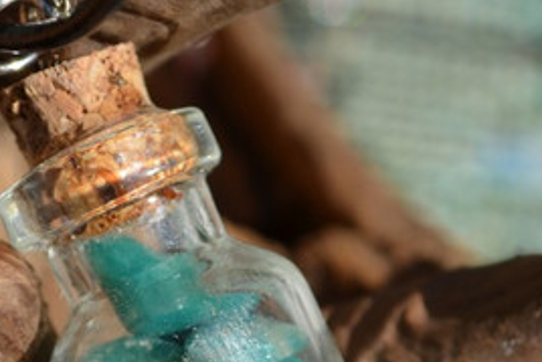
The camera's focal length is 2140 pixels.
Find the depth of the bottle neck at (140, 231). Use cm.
Estimated at 11.2 centimetres.
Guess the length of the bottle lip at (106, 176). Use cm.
My estimate is 1.1 centimetres.
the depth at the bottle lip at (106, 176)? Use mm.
Its depth is about 107 millimetres.
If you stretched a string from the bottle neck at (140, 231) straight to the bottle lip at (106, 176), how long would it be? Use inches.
Straight line: 0.2 inches.
